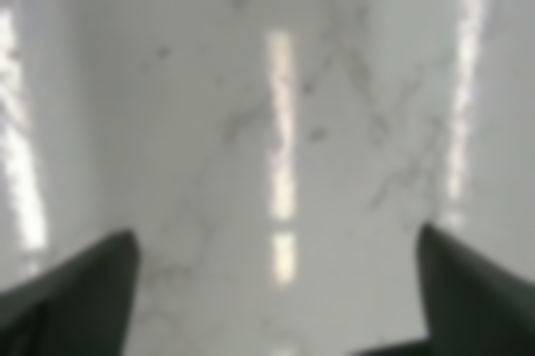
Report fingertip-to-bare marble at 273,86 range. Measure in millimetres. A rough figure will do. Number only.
144
